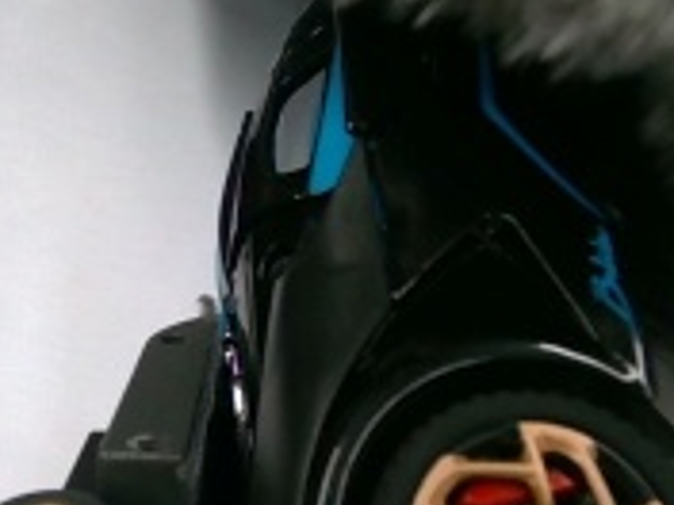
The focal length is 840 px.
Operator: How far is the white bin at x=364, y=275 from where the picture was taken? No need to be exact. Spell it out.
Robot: Not in the image.
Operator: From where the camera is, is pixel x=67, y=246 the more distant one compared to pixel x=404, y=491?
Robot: Yes.
